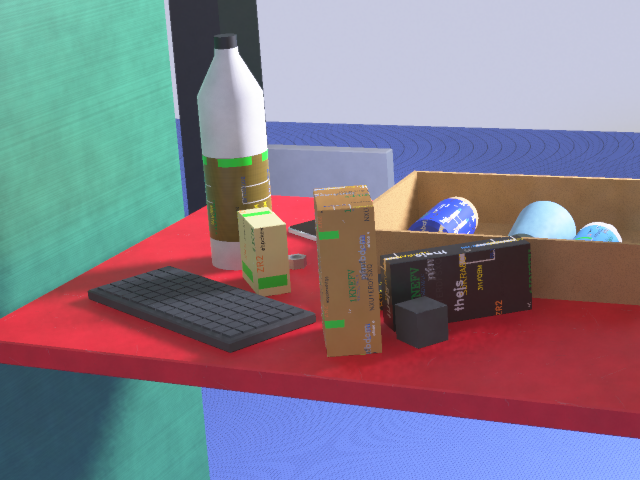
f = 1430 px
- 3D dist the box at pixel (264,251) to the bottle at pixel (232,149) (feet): 0.5
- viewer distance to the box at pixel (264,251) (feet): 5.9
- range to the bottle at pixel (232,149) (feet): 6.2
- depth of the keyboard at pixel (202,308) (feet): 5.7
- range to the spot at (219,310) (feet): 5.7
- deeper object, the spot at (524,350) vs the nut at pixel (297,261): nut at pixel (297,261)
